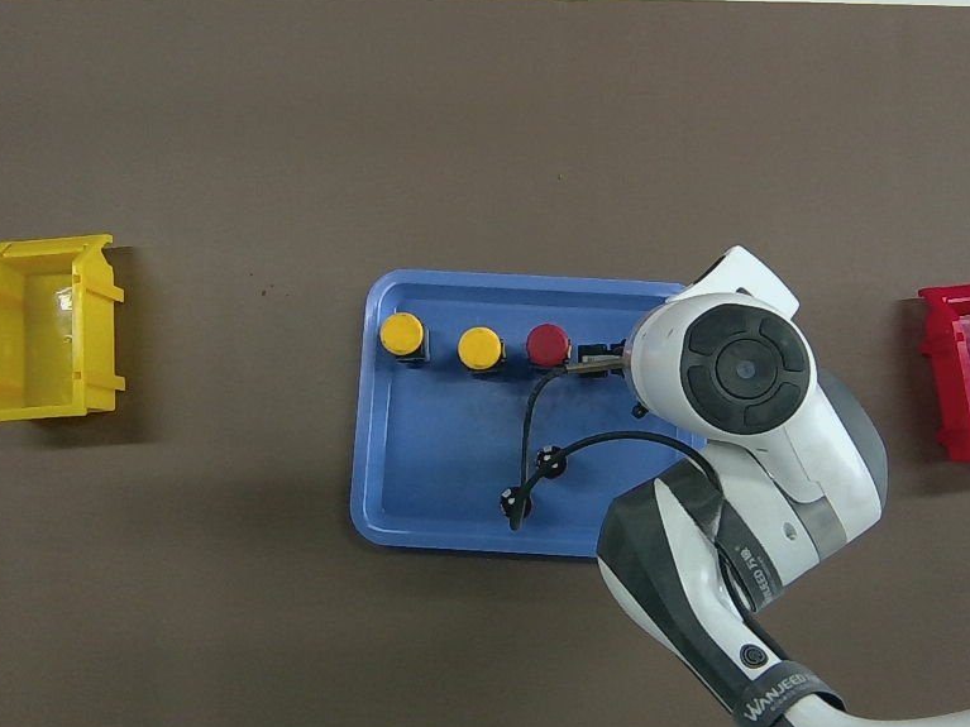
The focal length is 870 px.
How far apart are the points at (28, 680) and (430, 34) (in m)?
0.739
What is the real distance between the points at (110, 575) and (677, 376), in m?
0.645
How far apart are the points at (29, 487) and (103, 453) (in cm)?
7.8
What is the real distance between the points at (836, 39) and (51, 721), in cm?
101.8
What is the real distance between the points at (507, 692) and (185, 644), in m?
0.308
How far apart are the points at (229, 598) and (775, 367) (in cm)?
61.5
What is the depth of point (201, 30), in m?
0.889
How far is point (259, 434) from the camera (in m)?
0.850
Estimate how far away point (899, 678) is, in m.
0.819
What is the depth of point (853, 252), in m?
0.873
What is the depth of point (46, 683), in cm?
81.4
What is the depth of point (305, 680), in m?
0.820
